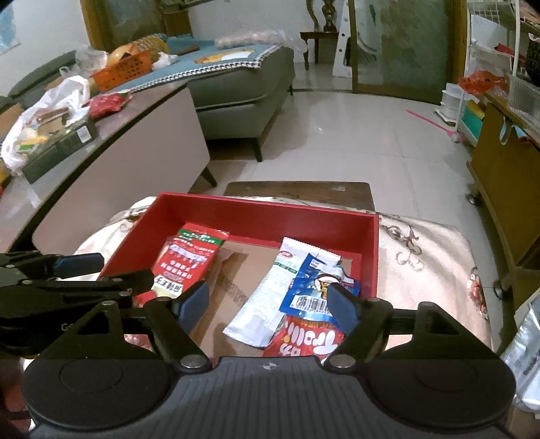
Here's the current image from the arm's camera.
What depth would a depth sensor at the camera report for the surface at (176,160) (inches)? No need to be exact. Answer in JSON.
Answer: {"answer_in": 25}
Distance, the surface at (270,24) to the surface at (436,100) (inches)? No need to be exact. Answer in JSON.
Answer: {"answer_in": 78}
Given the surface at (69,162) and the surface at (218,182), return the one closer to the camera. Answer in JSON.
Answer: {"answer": "surface at (69,162)"}
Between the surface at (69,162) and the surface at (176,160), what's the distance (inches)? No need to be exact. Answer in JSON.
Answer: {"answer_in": 12}
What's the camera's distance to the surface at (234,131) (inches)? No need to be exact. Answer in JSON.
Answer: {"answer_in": 33}
